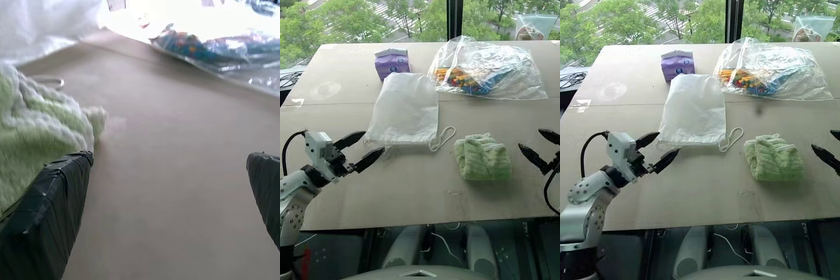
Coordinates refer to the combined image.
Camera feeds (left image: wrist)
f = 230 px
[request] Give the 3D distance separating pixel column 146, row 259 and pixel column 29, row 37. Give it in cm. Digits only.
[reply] 36.8
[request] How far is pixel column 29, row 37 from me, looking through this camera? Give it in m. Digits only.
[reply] 0.355
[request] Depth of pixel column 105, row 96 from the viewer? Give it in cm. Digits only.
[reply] 26.9
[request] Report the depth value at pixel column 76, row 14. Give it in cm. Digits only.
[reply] 38.3
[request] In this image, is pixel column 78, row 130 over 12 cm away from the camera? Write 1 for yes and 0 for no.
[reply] 1
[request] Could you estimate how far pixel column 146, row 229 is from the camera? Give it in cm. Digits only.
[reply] 13.3
